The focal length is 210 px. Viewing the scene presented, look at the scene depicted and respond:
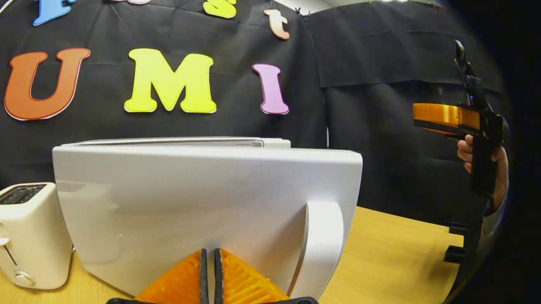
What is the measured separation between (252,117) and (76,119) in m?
0.698

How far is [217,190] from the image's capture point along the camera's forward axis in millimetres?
132

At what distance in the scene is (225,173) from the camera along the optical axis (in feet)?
0.433

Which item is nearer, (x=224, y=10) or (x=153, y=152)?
(x=153, y=152)

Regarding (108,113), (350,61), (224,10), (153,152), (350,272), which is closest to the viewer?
(153,152)

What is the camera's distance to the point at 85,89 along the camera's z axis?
42.7cm

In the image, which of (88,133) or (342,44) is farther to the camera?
(342,44)

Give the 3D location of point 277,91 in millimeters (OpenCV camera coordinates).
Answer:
(45, -333, 964)

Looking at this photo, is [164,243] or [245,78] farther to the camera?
[245,78]

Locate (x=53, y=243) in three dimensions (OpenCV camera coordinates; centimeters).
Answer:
(-29.7, 15.1, 13.2)

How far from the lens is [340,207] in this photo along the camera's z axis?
13.4cm

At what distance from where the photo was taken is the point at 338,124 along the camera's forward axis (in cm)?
118.7

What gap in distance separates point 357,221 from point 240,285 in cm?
55.4

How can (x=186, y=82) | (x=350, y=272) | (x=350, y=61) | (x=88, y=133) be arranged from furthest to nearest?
(x=350, y=61)
(x=186, y=82)
(x=88, y=133)
(x=350, y=272)

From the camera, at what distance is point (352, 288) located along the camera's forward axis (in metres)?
0.235

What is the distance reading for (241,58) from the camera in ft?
2.845

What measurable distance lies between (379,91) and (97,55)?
132.1 cm

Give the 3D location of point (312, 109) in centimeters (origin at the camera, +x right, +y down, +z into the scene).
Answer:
(25.8, -28.0, 116.6)

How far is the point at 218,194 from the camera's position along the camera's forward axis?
0.132 m

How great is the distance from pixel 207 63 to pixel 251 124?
359 millimetres

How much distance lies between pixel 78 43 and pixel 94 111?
0.336m

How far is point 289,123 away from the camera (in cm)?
104.1

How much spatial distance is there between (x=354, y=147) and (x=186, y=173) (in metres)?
1.144
